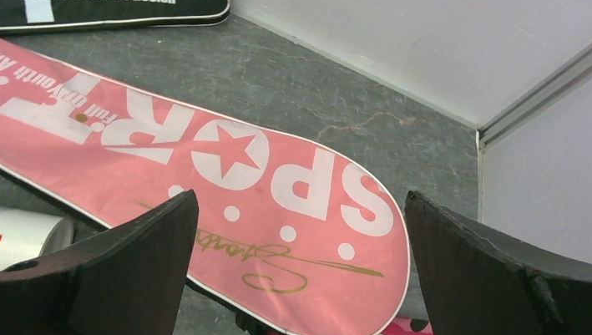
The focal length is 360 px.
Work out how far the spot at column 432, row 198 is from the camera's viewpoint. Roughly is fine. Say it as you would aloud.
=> Twenty-one inches.
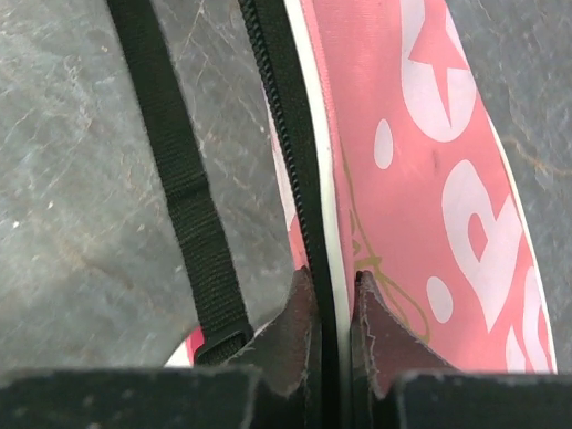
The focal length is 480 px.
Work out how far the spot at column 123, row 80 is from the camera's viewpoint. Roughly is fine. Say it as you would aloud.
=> Thirteen inches.
